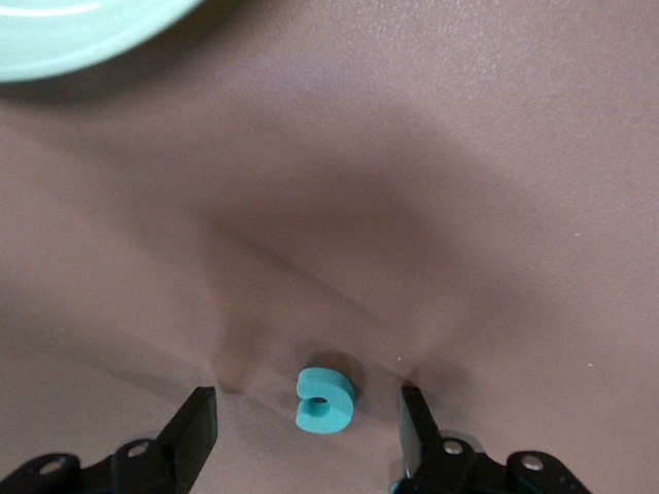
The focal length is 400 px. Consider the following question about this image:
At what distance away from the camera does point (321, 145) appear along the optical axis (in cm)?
11.9

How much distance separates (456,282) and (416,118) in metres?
0.054

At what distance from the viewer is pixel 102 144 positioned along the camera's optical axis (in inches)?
4.84

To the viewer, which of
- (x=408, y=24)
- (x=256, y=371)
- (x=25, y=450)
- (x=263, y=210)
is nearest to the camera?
(x=408, y=24)

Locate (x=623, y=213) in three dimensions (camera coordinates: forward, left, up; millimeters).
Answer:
(119, -87, 11)

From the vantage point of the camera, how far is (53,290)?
0.144 meters

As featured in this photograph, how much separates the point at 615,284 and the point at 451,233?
0.183 ft

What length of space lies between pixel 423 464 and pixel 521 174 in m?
0.085

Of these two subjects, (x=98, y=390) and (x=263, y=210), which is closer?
(x=263, y=210)

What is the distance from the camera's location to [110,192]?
0.129 meters

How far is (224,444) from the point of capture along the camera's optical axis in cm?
16.4

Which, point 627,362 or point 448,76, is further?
point 627,362

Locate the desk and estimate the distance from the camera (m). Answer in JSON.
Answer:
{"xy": [432, 185], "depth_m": 0.120}

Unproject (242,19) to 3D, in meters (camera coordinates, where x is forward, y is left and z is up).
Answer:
(0.108, 0.024, 0.063)

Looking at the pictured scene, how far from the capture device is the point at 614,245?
122mm

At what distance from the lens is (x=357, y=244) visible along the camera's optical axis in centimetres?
12.9

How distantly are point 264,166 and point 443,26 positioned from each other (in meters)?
0.063

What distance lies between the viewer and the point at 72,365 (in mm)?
156
